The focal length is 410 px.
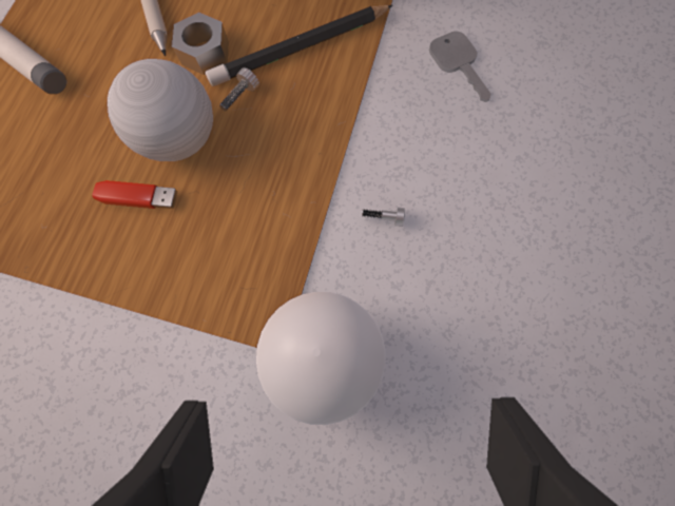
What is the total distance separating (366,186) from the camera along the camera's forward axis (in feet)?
0.846

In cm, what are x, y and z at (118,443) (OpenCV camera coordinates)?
(-11.7, 10.2, 21.9)

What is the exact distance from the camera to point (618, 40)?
28.5cm

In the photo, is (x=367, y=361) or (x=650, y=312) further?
(x=650, y=312)

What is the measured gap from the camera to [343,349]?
0.169 m

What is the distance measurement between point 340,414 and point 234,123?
195 millimetres

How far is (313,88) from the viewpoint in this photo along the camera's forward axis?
27.7 centimetres

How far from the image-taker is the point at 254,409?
0.727 feet

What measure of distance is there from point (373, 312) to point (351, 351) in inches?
2.62

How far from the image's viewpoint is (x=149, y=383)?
0.227 meters

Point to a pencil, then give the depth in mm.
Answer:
(295, 43), 277 mm

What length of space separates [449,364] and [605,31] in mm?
259

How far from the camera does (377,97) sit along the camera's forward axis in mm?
277

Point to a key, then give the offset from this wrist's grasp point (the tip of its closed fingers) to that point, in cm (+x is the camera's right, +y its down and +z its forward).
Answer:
(457, 58), offset (7.9, -18.4, 16.5)

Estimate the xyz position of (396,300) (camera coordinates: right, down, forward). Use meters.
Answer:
(0.034, 0.028, 0.237)

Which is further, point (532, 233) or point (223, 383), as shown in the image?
point (532, 233)

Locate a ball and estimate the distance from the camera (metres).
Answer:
(321, 358), 0.167 metres

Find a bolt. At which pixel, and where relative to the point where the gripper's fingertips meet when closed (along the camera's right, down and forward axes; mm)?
(387,215), offset (27, -73, 128)

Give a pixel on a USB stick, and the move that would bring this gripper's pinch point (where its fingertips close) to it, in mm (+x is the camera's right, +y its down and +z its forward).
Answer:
(134, 194), offset (-126, -86, 133)

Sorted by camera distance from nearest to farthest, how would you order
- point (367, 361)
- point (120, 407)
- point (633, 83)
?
point (367, 361)
point (120, 407)
point (633, 83)

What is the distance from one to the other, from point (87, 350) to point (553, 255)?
0.904ft

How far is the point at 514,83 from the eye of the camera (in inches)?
10.91

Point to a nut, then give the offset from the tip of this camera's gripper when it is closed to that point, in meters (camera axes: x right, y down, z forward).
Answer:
[197, 35], offset (-0.100, -0.202, 0.169)
